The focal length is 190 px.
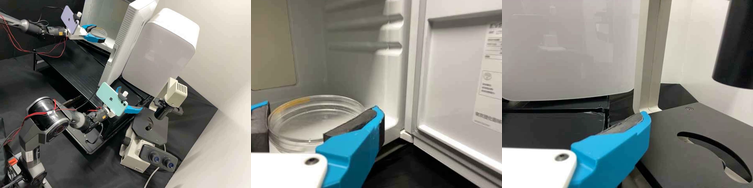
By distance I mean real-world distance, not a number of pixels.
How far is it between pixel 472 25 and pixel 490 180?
18.5cm

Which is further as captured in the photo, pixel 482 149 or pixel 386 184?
pixel 386 184

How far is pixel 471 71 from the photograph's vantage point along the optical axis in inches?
9.01

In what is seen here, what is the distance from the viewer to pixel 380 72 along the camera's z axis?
0.371 metres

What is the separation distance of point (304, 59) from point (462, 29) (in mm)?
383

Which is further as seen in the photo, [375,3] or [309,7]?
[309,7]

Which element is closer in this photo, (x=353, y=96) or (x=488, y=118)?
(x=488, y=118)

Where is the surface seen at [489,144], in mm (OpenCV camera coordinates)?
(132, 60, 224)

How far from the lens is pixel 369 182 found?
1.010 feet

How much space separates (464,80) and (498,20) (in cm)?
7.5

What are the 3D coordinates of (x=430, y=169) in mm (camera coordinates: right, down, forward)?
(96, 134, 337)

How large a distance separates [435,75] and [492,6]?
111 millimetres

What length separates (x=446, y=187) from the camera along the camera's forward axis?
0.296m

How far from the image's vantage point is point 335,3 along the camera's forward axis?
0.443 metres

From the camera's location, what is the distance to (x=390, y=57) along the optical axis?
0.343m

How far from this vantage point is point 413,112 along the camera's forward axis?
0.335 metres

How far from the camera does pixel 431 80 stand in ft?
0.943

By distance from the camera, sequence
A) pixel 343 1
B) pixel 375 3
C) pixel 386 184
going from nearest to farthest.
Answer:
pixel 386 184
pixel 375 3
pixel 343 1

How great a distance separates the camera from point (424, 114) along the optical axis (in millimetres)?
313

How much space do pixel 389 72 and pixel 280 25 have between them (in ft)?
0.925

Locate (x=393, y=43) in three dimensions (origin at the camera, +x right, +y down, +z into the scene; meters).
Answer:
(0.030, -0.090, 0.335)

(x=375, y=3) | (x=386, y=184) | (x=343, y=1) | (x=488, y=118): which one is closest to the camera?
(x=488, y=118)

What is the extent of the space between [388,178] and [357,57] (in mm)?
257
